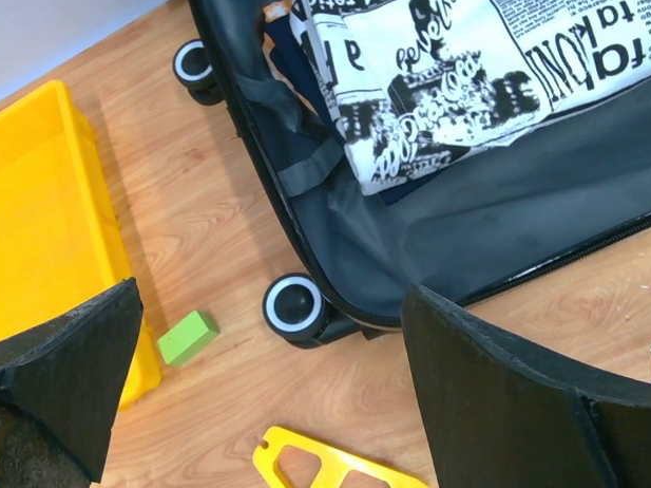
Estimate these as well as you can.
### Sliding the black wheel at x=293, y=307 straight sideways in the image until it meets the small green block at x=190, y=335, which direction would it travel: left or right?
left

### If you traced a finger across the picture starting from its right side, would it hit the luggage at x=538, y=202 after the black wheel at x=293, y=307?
no

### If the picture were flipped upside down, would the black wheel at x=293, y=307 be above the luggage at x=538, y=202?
yes

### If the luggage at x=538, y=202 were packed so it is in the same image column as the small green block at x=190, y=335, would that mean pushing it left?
yes

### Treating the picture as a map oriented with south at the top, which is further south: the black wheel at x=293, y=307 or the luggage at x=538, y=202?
the luggage

